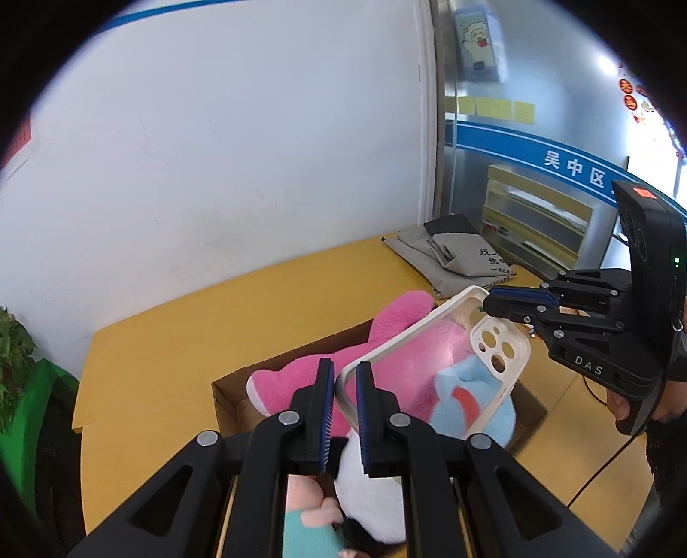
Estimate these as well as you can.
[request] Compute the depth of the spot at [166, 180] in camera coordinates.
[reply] 20.4in.
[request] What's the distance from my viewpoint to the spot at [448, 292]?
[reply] 25.0in.
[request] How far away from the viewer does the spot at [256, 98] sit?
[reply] 20.2in.
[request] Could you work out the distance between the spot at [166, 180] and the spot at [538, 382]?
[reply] 37.9in.
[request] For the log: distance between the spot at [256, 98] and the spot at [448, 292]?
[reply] 27.6in.
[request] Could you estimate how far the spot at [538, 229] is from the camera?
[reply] 26.4in.
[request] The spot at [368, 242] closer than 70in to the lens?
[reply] Yes.
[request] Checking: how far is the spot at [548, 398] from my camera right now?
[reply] 14.9in.
